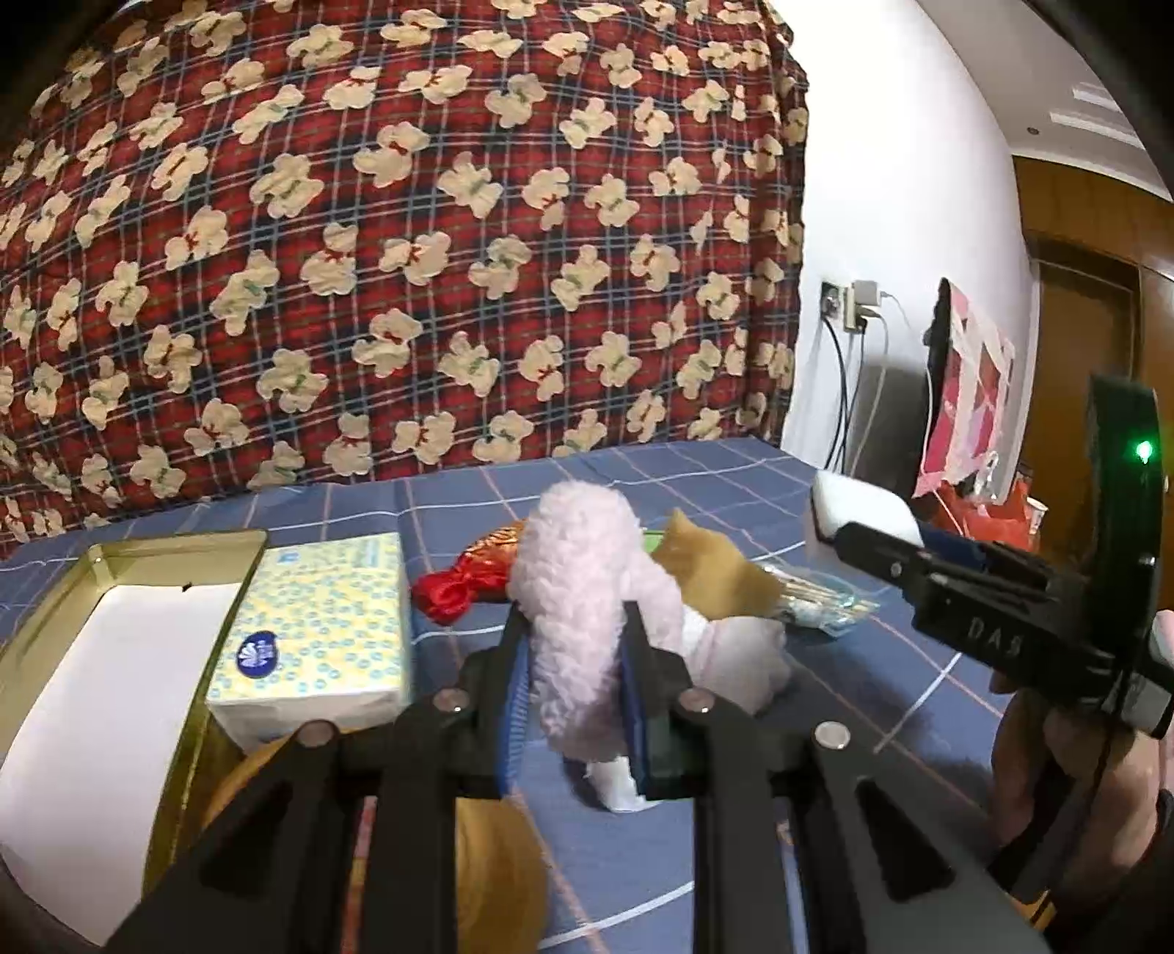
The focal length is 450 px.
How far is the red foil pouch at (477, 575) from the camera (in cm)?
29.7
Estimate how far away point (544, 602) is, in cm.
10.4
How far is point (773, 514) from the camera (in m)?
0.434
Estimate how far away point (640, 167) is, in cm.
46.1
